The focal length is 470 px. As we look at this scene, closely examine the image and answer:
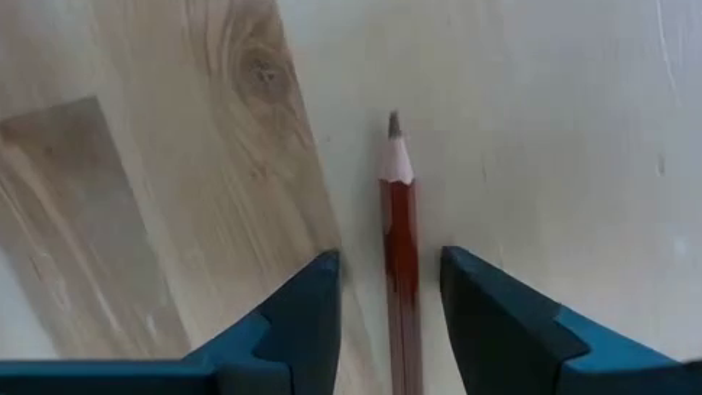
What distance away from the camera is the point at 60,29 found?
0.323 ft

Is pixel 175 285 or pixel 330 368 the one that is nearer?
pixel 330 368

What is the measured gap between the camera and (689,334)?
0.371 feet

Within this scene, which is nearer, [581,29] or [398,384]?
[581,29]

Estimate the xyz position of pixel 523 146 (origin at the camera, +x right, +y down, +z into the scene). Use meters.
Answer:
(0.038, -0.011, 0.103)

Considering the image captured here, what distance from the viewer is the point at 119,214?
109 mm

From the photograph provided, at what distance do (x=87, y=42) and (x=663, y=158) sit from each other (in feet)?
0.420

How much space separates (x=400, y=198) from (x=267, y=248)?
0.033 meters

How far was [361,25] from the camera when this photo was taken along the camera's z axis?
97 millimetres

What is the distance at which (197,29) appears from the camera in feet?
0.321

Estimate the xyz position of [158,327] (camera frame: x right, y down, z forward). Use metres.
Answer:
(-0.048, 0.032, 0.116)

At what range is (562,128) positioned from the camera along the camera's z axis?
10.1cm

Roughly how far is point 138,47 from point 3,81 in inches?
1.26

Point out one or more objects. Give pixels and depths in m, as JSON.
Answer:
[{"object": "red pencil", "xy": [398, 233], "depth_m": 0.107}]

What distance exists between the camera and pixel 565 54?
0.320 feet

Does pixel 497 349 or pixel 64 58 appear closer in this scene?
pixel 497 349

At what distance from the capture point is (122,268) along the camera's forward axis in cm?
11.2
